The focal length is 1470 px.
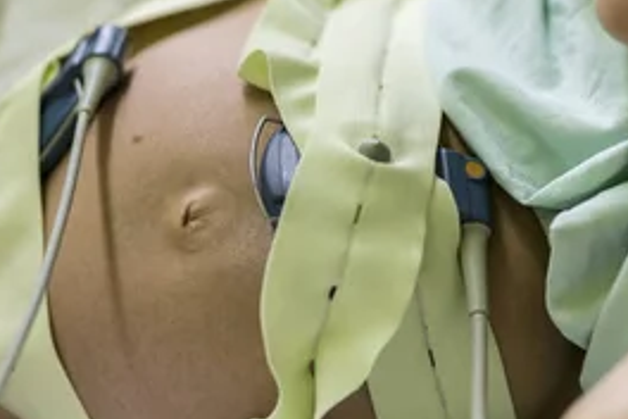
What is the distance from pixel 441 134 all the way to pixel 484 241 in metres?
0.06

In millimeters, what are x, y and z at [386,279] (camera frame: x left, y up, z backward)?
(-29, -28, -587)

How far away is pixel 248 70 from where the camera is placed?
2.20ft

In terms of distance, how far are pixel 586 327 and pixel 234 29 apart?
0.26 metres

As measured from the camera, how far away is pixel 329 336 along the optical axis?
0.59 metres

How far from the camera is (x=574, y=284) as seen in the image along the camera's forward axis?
58 centimetres

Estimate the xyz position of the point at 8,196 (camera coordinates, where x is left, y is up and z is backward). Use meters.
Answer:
(0.15, 0.01, -0.70)

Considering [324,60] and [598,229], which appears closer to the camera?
[598,229]

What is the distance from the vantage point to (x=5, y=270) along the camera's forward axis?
0.69m

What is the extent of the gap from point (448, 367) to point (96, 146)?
0.67 feet

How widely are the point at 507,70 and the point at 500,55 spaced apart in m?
0.02

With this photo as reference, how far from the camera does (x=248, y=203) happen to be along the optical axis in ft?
2.07

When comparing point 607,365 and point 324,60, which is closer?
point 607,365

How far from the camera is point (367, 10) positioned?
2.49 feet

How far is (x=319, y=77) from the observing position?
2.17 ft

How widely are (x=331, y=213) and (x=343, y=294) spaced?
0.03 metres

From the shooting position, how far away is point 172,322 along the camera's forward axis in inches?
24.6

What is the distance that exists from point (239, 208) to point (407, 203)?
0.26 ft

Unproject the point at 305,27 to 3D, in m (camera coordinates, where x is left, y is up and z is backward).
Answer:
(0.00, 0.09, -0.74)

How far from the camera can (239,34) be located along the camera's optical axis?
740 mm
